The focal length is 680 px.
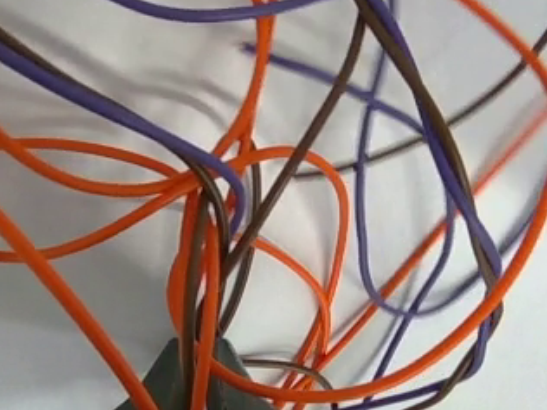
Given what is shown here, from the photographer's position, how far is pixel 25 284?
0.414 feet

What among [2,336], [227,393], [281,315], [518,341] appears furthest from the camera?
[518,341]

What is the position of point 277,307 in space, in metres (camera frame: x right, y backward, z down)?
(0.001, -0.156, 0.024)

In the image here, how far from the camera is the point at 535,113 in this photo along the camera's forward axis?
0.172 m

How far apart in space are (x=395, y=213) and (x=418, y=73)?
3.4 cm

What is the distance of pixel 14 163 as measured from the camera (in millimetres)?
119

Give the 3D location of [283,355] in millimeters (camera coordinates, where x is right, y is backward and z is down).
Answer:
(2, -161, 36)

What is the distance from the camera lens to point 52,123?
0.394ft

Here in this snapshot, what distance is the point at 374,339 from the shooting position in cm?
17.4

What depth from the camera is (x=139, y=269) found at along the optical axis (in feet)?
0.449

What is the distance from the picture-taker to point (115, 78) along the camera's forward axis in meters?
0.122

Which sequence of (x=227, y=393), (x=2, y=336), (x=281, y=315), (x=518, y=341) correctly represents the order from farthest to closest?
(x=518, y=341)
(x=281, y=315)
(x=2, y=336)
(x=227, y=393)

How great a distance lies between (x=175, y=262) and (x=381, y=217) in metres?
0.051

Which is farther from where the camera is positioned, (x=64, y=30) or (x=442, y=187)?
(x=442, y=187)

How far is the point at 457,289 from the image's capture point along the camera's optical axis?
0.181 m

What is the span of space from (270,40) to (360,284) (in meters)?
0.064

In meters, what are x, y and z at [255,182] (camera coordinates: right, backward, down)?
(-0.004, -0.140, -0.004)

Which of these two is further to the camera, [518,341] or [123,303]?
[518,341]

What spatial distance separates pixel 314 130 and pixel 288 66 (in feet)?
0.045

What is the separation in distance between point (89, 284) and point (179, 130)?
3.6cm

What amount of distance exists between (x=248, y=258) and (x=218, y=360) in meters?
0.028

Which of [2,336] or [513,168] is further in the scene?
[513,168]

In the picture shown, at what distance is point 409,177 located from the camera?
0.161 metres
